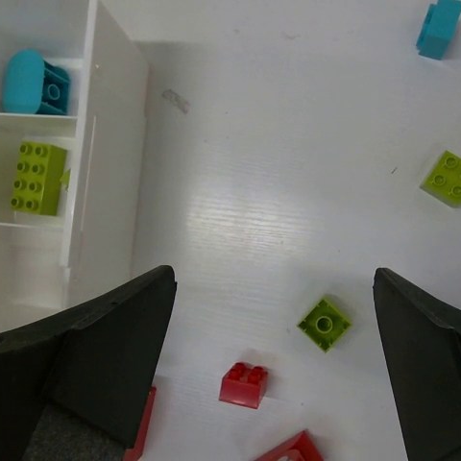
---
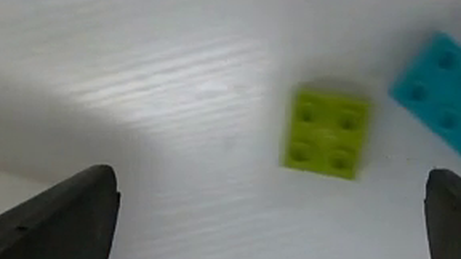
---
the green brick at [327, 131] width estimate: 30 millimeters
